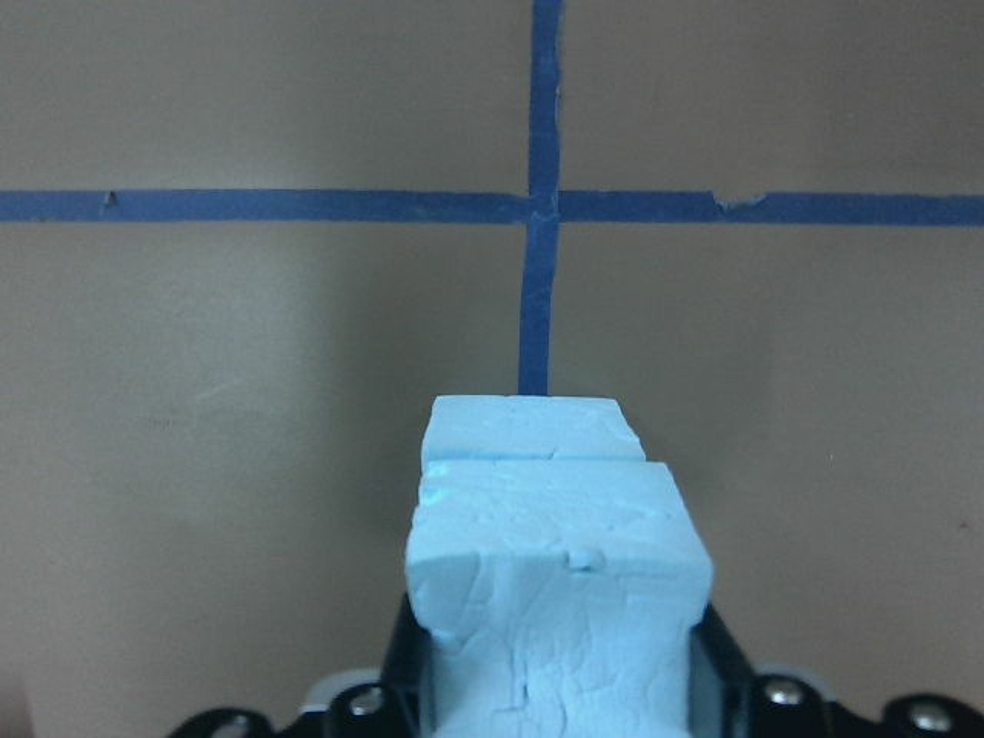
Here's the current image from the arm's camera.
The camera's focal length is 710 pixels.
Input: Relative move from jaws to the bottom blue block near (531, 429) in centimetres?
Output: Travel 0.3 cm left, 3.5 cm up and 5.3 cm forward.
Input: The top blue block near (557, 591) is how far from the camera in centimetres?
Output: I'd estimate 14.0 cm.
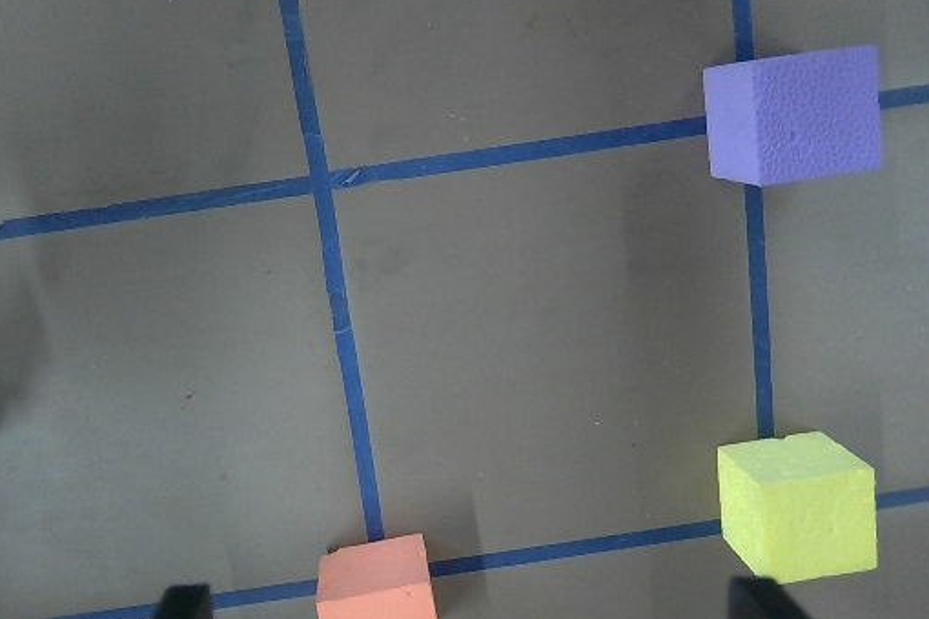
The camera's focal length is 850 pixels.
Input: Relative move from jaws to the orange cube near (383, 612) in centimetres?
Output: Travel 2.3 cm left, 14.1 cm down and 27.2 cm forward.
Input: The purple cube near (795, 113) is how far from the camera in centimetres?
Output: I'd estimate 40.0 cm.
